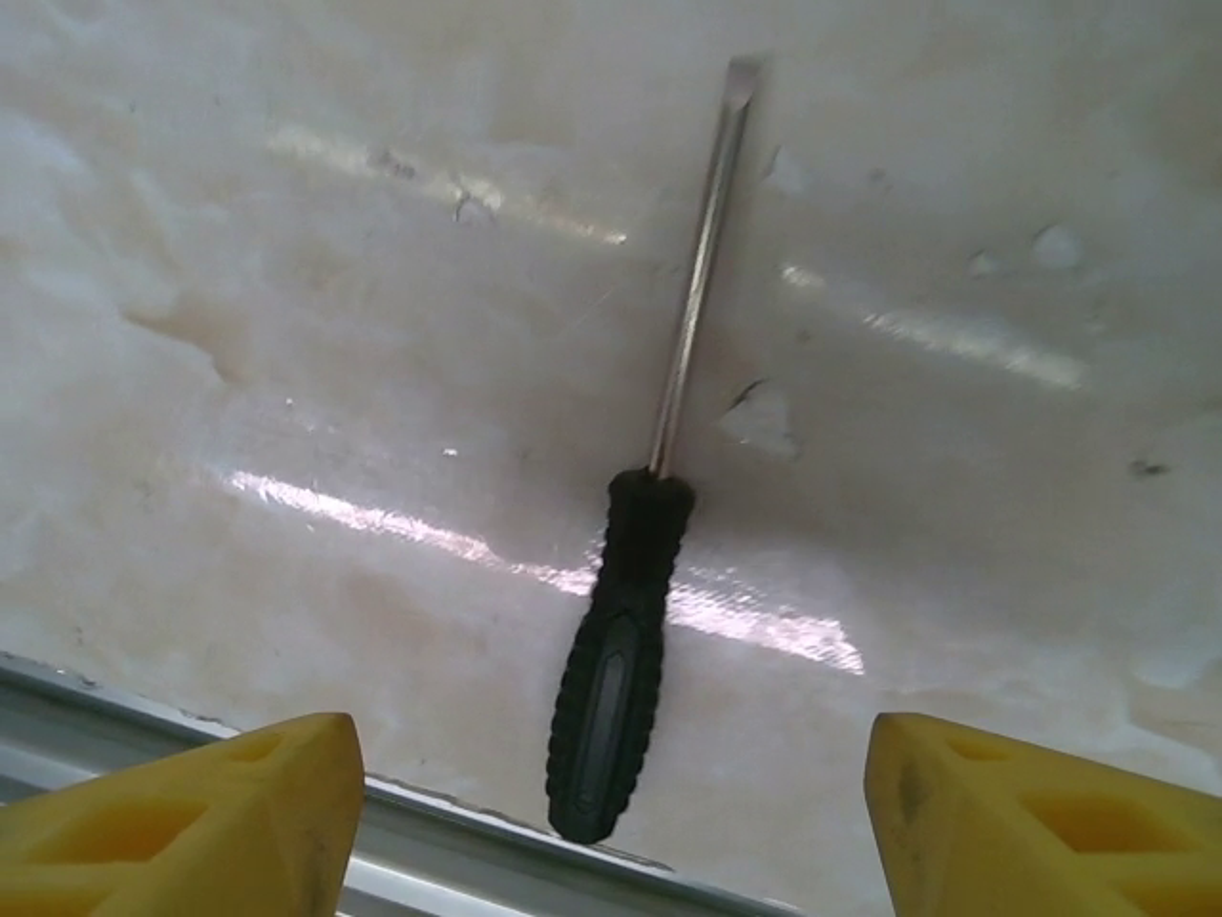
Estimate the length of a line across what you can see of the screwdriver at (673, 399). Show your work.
Physical size ≈ 14.7 cm
Edges: (576, 842), (749, 60)
Size in pixels = sqrt((749 - 576)^2 + (842 - 60)^2) = 801 px
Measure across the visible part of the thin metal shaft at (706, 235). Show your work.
Physical size ≈ 7.3 cm
Edges: (653, 473), (746, 59)
Size in pixels = sqrt((746 - 653)^2 + (473 - 59)^2) = 424 px
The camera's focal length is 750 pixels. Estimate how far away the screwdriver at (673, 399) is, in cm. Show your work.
Depth = focal length * physical size / size in pixels = 750 * 14.7 / 801 = 13.8 cm
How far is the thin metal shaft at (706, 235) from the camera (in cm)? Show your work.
Depth = focal length * physical size / size in pixels = 750 * 7.3 / 424 = 12.9 cm
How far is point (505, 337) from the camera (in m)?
0.14
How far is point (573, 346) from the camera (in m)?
0.14
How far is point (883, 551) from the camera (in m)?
0.14
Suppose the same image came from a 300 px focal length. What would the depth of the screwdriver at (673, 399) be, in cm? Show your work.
Depth = focal length * physical size / size in pixels = 300 * 14.7 / 801 = 5.5 cm
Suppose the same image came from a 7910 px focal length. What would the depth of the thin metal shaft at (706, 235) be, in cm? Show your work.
Depth = focal length * physical size / size in pixels = 7910 * 7.3 / 424 = 136.2 cm
